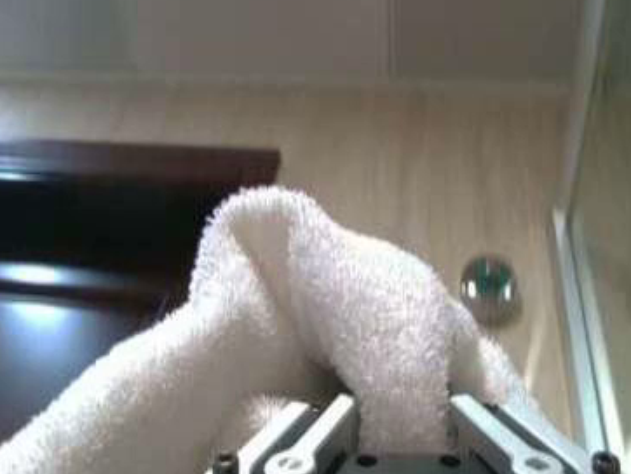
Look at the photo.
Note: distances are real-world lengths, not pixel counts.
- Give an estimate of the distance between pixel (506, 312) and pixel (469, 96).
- Straight line: 50.4 cm.
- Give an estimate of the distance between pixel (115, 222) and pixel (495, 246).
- Straight line: 80.5 cm.
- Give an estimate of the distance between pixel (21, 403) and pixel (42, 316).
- Straight line: 16.0 cm.
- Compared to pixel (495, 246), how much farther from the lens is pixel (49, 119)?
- Close to 43.4 cm.
